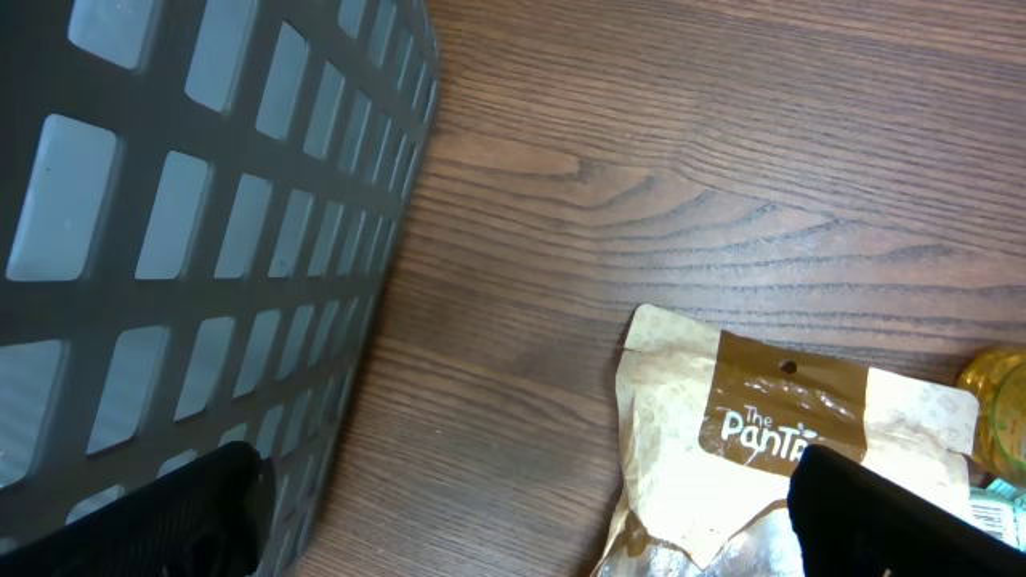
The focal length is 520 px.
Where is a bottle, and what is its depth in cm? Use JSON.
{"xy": [991, 377], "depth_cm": 23.0}
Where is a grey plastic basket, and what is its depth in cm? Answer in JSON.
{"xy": [218, 119], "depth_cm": 12.5}
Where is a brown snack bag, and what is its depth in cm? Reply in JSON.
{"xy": [728, 401], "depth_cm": 24.1}
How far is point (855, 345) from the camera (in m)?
0.258
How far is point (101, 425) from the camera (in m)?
0.118
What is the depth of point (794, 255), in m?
0.262
